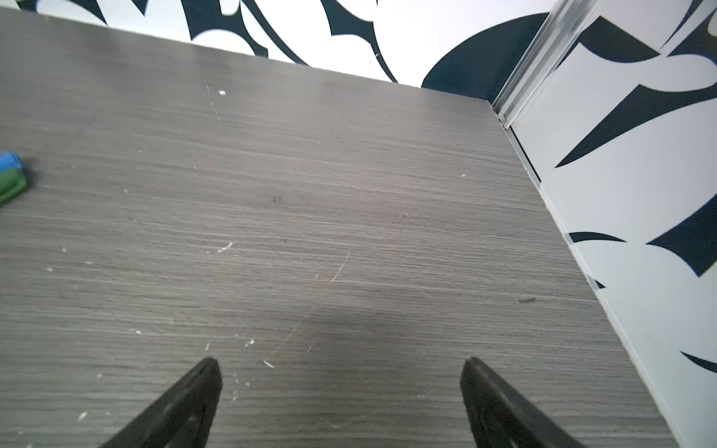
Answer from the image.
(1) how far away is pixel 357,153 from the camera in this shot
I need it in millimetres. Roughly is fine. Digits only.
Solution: 293
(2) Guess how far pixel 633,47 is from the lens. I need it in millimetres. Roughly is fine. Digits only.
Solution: 283
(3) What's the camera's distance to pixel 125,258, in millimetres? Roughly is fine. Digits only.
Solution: 182
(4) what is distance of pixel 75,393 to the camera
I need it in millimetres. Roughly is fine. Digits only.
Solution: 138
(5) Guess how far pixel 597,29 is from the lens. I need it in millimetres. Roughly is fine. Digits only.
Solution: 325
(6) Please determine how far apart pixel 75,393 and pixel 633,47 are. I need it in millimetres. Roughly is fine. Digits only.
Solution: 568
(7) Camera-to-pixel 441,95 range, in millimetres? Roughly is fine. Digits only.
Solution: 406
